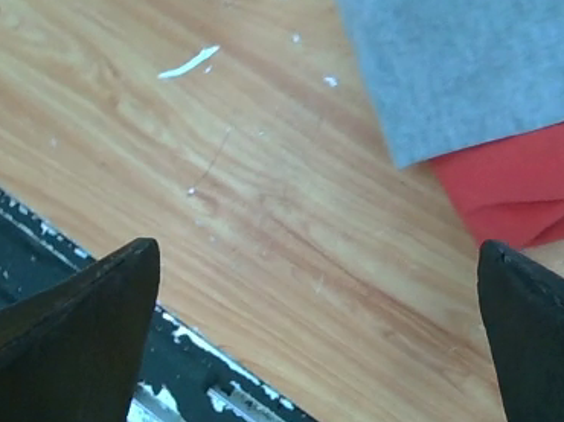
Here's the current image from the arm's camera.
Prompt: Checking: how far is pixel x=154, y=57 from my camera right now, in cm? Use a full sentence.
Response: The distance between the lens and pixel x=154, y=57 is 29.3 centimetres.

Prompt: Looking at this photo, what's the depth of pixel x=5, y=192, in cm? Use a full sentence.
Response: Pixel x=5, y=192 is at a depth of 32.5 centimetres.

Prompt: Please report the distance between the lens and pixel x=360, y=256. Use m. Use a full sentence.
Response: Pixel x=360, y=256 lies at roughly 0.267 metres from the camera.

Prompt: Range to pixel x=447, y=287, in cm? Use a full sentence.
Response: The estimated depth of pixel x=447, y=287 from the camera is 25.6 centimetres.

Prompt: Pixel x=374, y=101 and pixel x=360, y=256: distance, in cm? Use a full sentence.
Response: Measured point to point, pixel x=374, y=101 and pixel x=360, y=256 are 7.1 centimetres apart.

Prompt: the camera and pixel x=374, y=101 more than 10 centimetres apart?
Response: yes

